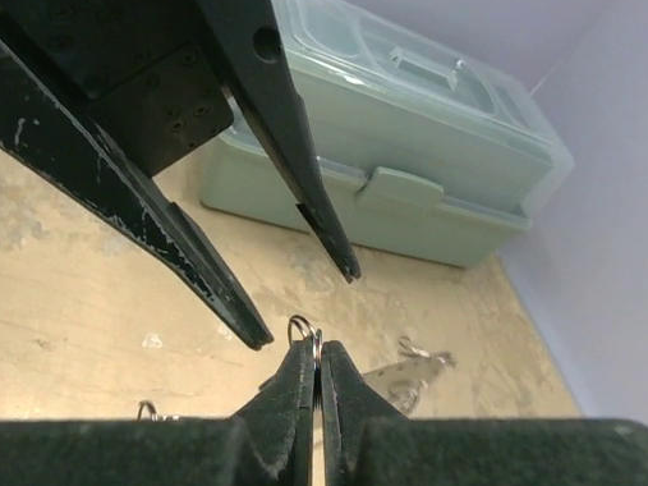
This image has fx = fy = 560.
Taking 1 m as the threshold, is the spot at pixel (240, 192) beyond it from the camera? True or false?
False
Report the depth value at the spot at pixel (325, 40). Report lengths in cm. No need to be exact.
Roughly 55 cm.
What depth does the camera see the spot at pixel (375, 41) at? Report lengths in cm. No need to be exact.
The depth is 61 cm.
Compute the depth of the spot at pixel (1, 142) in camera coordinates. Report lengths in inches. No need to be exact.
Its depth is about 5 in.
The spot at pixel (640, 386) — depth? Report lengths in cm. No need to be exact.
Depth: 67 cm.
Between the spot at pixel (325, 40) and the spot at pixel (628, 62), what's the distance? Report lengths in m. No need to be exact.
That's roughly 0.46 m.
